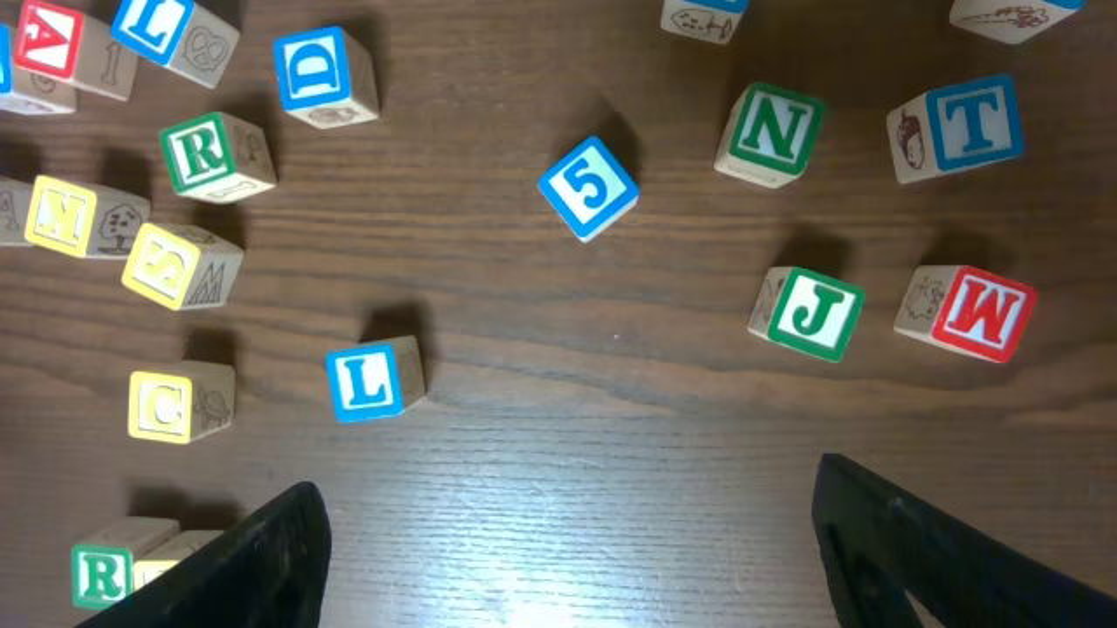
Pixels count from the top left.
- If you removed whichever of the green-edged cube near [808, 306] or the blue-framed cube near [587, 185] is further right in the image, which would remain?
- The blue-framed cube.
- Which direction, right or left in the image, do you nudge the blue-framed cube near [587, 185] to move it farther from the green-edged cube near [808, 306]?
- Left.
